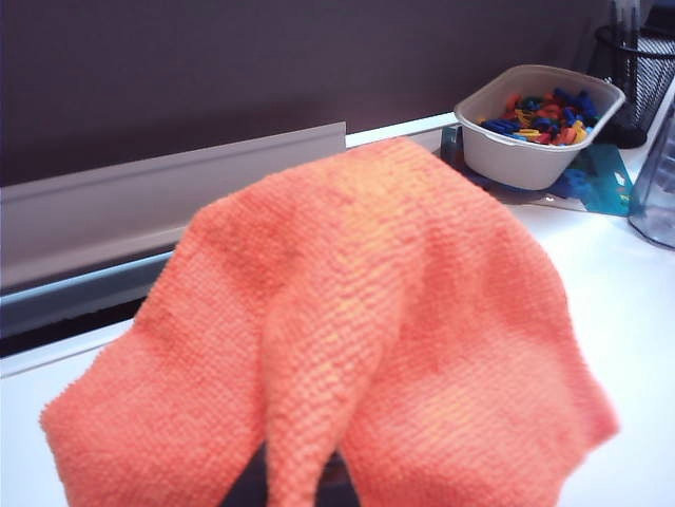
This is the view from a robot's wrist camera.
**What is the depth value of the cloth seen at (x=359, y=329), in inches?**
Its depth is about 3.9 inches.

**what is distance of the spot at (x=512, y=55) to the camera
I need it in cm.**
I'd say 49.9 centimeters.

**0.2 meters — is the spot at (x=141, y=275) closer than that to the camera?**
Nope

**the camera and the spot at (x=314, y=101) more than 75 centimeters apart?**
Nope

